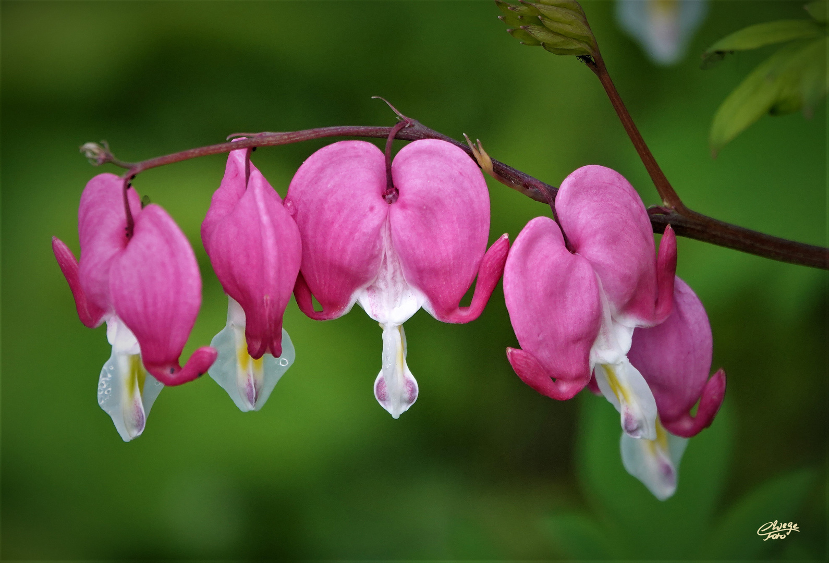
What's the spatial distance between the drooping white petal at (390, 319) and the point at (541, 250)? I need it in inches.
0.8
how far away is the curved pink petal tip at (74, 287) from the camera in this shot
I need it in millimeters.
110
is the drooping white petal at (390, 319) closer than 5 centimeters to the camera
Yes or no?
no
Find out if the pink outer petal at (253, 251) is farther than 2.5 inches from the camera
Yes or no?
yes
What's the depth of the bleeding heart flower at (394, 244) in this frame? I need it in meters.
0.105
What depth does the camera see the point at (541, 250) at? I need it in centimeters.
10.2
